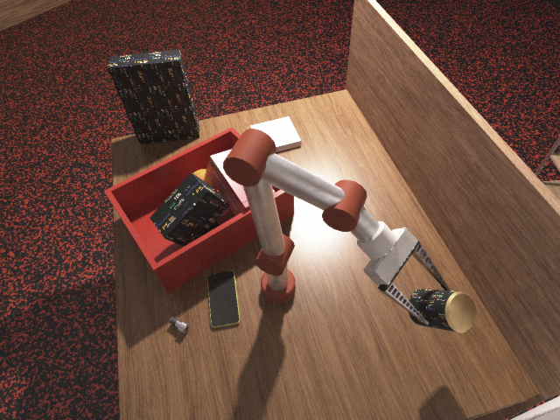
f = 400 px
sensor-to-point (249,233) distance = 1.060m
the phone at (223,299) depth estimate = 0.981m
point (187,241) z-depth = 1.017m
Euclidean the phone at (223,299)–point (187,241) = 0.171m
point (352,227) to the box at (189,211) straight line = 0.417m
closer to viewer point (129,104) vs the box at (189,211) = the box at (189,211)
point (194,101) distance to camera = 2.576m
